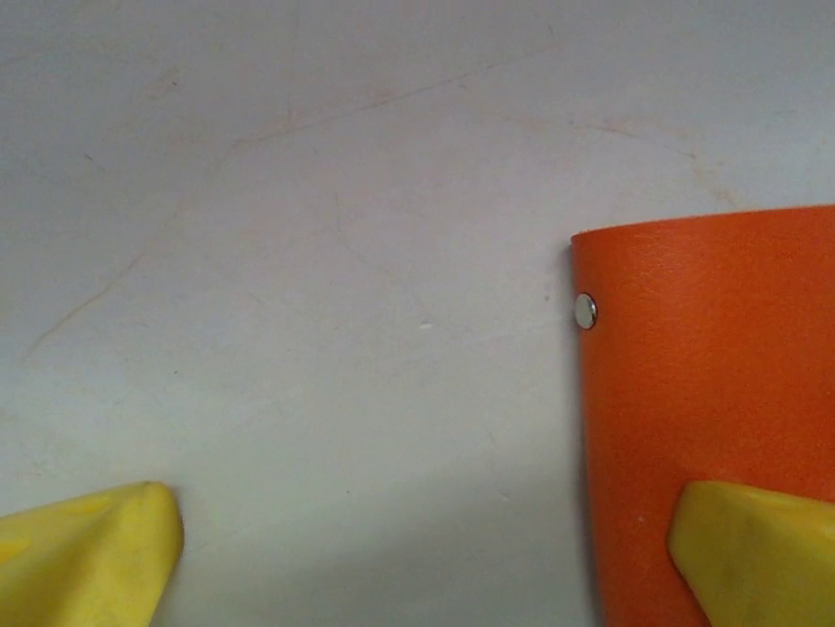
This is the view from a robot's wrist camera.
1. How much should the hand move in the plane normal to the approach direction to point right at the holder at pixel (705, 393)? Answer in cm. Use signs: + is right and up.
4.9, 2.0
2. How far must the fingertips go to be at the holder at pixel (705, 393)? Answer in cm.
5.3
